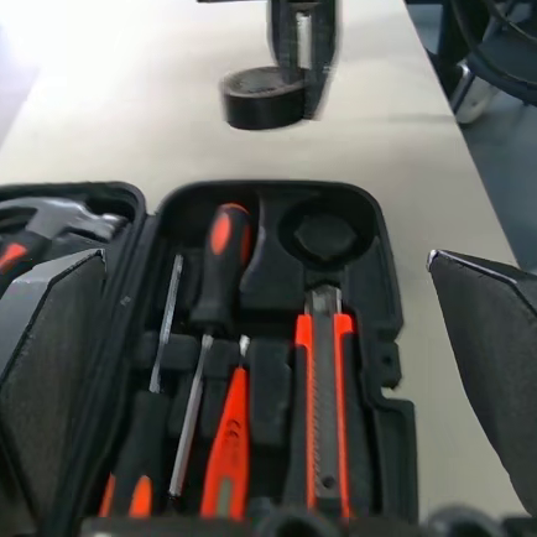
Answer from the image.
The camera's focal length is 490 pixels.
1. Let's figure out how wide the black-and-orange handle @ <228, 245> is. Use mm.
23 millimetres
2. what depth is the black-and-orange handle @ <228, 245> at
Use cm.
28.6 centimetres
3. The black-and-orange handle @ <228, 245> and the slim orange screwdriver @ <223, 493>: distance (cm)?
13.2 centimetres
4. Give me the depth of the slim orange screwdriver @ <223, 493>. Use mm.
205 millimetres
